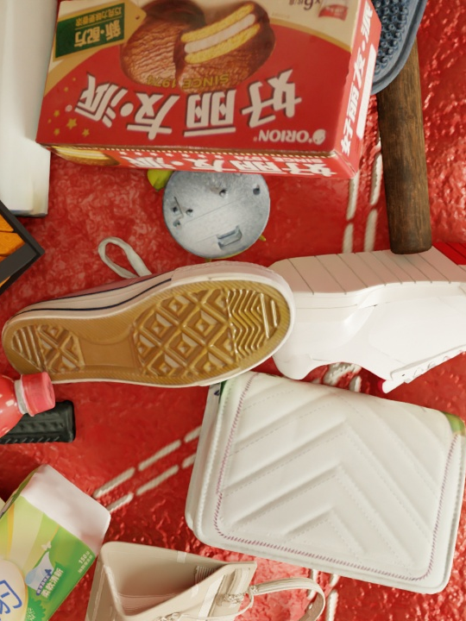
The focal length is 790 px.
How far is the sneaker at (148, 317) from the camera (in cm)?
62.1
